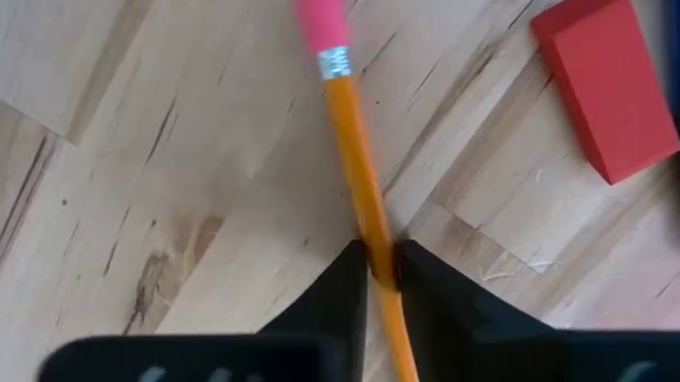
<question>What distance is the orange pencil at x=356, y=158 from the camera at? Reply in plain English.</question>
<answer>The range from the camera to the orange pencil at x=356, y=158 is 9.4 cm.</answer>
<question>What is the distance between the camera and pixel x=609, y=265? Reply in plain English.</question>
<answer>The scene depth at pixel x=609, y=265 is 10.7 cm.</answer>
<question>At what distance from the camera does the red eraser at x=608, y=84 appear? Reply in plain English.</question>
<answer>The red eraser at x=608, y=84 is at a depth of 9.0 cm.</answer>
